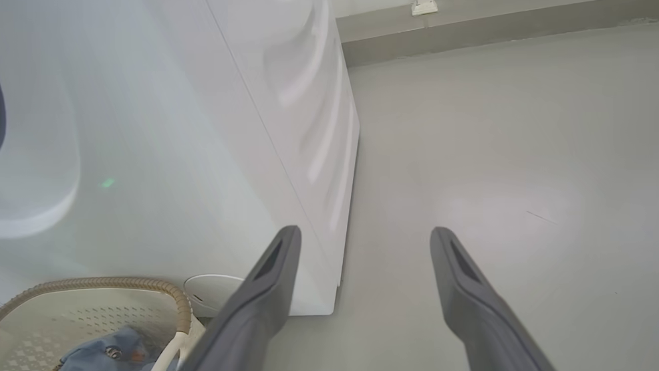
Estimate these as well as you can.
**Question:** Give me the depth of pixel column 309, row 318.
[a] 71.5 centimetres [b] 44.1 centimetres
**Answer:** b

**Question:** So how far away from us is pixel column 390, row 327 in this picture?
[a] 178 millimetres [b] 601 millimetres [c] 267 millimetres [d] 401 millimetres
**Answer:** d

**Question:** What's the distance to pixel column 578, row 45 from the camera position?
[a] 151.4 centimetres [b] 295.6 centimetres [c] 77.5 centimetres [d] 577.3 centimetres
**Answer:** c

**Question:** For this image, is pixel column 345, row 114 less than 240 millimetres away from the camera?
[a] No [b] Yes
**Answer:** a

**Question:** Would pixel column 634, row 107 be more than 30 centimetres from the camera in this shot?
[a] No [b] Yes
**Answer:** b

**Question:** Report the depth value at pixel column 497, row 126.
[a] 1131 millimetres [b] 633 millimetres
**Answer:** b

